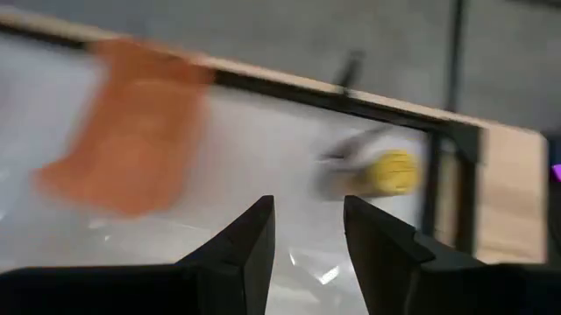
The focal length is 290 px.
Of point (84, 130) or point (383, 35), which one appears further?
point (383, 35)

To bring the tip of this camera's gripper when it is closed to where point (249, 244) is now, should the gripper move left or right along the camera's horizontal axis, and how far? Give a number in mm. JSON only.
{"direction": "left", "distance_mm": 19}

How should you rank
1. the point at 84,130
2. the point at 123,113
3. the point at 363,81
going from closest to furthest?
the point at 84,130, the point at 123,113, the point at 363,81

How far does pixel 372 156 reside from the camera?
0.415m

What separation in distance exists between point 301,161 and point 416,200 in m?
0.174

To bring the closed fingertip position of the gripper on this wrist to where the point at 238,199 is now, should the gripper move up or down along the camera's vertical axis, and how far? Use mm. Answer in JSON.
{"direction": "down", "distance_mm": 37}

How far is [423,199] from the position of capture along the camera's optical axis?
406mm

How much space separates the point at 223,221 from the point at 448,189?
0.322 m

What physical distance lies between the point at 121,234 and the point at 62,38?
298 mm

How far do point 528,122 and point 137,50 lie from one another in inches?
67.73

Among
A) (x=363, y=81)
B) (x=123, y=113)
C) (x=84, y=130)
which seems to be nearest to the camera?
(x=84, y=130)

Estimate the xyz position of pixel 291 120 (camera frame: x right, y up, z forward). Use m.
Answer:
(0.009, 0.056, 0.419)

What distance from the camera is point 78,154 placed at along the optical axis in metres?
0.359

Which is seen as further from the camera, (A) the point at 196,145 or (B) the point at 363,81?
(B) the point at 363,81

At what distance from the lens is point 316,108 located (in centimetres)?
42.6

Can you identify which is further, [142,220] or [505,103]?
[505,103]

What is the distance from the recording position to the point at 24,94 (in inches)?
15.70

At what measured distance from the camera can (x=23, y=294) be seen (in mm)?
36

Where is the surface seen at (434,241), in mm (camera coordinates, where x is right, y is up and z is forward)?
(36, -20, 68)

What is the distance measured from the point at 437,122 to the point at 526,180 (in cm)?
16.2

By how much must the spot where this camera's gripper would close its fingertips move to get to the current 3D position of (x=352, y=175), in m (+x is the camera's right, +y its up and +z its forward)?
(0.072, -0.002, 0.241)

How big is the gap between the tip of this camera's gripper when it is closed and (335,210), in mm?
297

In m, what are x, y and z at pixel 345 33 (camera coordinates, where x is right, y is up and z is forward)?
(0.307, 0.638, 1.444)

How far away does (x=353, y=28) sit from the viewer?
145.4 cm

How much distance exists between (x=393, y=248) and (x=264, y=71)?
40.0cm

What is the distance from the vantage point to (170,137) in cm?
39.6

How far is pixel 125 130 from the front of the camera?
1.292ft
